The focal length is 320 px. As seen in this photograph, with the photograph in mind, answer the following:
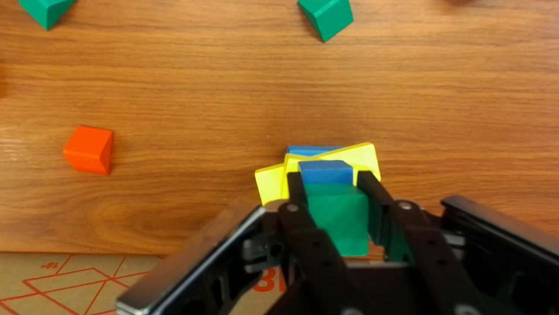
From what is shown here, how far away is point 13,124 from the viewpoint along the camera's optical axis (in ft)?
0.916

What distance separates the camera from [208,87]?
0.902 ft

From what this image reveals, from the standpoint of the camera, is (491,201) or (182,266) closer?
(182,266)

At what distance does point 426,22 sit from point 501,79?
0.273 ft

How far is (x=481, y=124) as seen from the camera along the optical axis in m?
0.285

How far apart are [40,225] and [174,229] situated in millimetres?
123

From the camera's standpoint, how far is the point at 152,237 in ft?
0.988

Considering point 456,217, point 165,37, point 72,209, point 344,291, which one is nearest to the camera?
point 344,291

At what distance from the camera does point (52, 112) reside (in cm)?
27.8

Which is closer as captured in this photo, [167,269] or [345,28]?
[167,269]

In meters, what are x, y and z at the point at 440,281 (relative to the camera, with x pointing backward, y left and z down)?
(-0.080, -0.040, 0.031)

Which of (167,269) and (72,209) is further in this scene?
(72,209)

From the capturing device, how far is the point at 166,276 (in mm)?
91

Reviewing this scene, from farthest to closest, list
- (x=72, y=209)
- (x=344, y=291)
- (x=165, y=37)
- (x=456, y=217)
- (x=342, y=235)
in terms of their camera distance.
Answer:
(x=72, y=209)
(x=165, y=37)
(x=342, y=235)
(x=456, y=217)
(x=344, y=291)

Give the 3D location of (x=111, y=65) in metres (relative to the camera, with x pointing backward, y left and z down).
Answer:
(-0.271, 0.142, -0.078)

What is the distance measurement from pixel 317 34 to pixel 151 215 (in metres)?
0.219

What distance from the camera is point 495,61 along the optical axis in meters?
0.274

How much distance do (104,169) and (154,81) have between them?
0.089m

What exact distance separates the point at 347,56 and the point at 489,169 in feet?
0.547

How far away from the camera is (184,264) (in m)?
0.096

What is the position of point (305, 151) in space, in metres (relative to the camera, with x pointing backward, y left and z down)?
(-0.260, -0.021, -0.006)

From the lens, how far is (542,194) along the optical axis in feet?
0.978

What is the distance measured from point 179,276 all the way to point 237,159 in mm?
200
